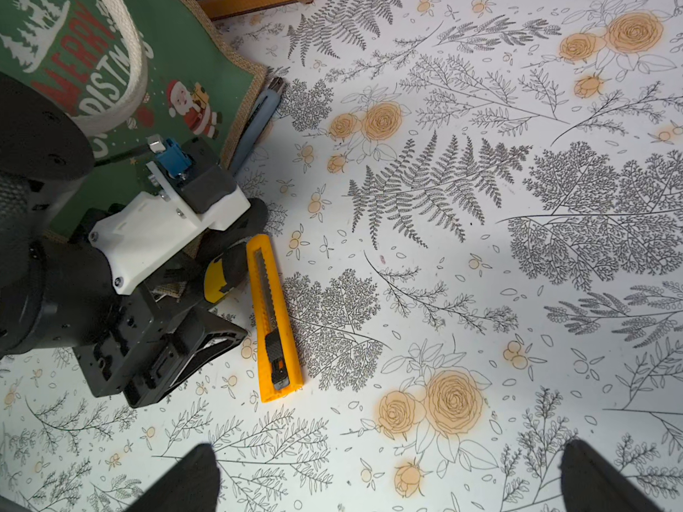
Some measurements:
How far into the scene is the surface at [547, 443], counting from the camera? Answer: ~216 mm.
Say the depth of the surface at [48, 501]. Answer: ~371 mm.
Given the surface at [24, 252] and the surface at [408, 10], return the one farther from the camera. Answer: The surface at [408, 10].
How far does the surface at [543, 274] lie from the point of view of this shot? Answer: ~246 mm.
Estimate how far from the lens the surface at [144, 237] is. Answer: ~239 mm.
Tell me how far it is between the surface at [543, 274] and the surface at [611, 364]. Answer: ~66 mm.
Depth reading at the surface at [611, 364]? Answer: ~213 mm.
